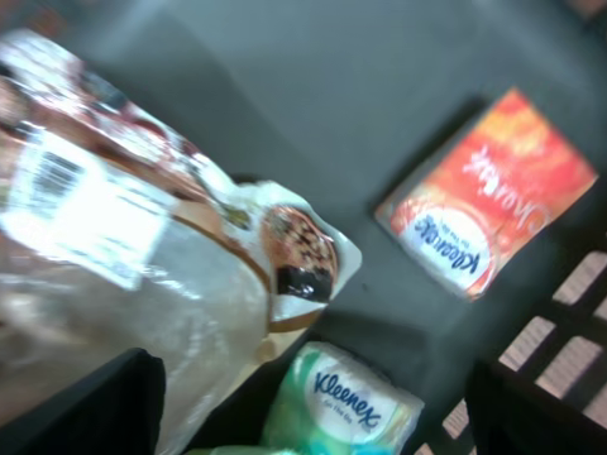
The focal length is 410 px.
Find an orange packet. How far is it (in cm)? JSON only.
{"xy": [463, 216], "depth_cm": 16.6}
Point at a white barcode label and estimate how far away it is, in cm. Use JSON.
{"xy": [86, 214], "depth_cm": 14.1}
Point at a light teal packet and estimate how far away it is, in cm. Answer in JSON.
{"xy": [342, 415], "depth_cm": 16.0}
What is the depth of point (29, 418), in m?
0.062
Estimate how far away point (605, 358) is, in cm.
14.1
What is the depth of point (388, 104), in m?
0.192
